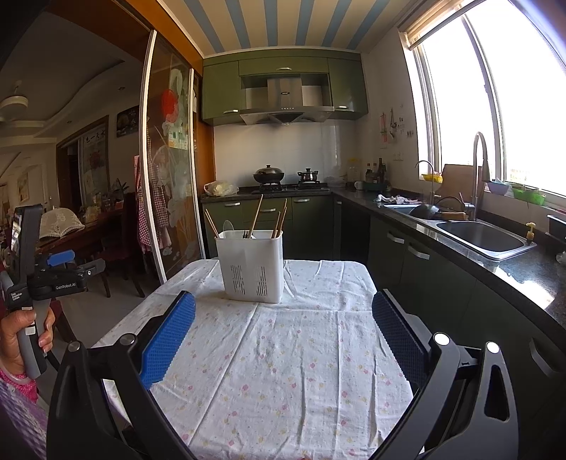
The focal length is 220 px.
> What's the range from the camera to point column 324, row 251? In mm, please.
2184 mm
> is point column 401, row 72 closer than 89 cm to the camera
no
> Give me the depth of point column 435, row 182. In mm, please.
1198 mm
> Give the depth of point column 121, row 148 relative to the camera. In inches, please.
91.9 in
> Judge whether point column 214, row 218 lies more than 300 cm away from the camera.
no
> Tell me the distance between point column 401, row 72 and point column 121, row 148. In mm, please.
3468 mm
